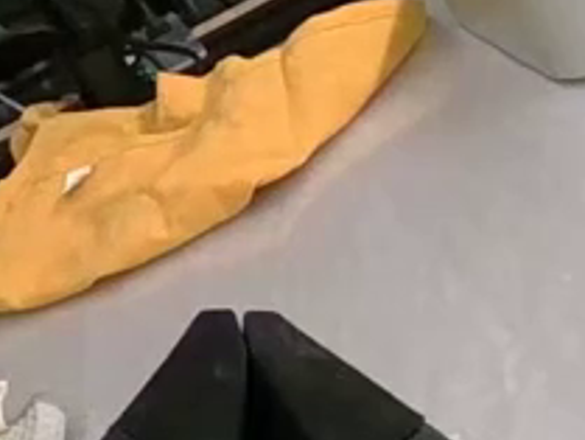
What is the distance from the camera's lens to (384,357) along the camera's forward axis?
0.374 meters

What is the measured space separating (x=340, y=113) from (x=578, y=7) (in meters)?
0.149

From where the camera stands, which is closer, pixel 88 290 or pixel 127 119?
pixel 88 290

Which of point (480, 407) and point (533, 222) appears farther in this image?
point (533, 222)

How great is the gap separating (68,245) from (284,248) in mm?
154

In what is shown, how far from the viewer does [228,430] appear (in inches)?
2.93

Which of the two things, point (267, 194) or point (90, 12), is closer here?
point (267, 194)

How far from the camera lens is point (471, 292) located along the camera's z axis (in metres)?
0.388

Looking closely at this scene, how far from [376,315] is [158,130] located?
31.8cm

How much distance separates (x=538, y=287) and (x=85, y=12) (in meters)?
0.453

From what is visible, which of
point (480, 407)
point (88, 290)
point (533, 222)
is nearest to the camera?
point (480, 407)

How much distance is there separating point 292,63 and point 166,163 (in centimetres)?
10.7

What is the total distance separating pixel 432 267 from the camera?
414 mm

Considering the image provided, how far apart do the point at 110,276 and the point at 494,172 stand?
221 mm

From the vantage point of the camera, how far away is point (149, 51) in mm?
775

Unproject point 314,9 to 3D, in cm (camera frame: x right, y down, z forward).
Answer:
(1.7, -18.3, 80.2)

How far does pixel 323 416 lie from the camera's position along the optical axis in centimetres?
7.9

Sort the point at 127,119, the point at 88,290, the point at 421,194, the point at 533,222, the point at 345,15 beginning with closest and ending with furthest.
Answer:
the point at 533,222, the point at 421,194, the point at 88,290, the point at 345,15, the point at 127,119

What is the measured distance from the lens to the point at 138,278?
51.1 centimetres

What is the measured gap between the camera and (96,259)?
0.526 metres

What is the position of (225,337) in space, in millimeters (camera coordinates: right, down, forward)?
(-7, 12, 97)

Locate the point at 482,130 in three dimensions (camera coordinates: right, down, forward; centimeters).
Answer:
(9.8, -4.8, 49.9)

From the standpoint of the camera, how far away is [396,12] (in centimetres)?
60.0
